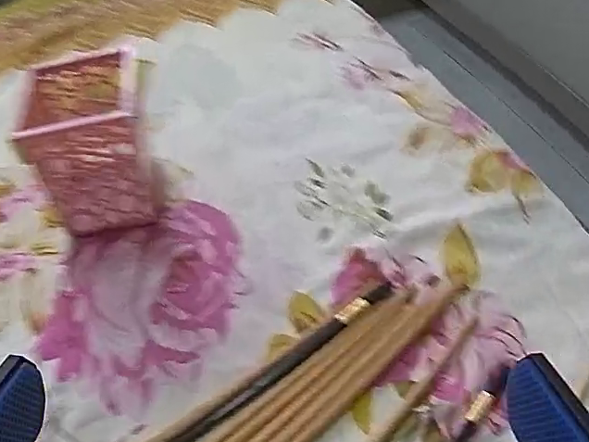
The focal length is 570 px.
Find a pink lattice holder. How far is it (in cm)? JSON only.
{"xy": [85, 177], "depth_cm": 34.8}
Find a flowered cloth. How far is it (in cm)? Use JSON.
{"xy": [322, 169], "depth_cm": 41.5}
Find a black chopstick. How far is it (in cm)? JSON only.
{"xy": [482, 407], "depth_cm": 28.0}
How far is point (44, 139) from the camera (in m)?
0.32
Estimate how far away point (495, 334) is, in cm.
31.3
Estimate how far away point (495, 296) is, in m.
0.33
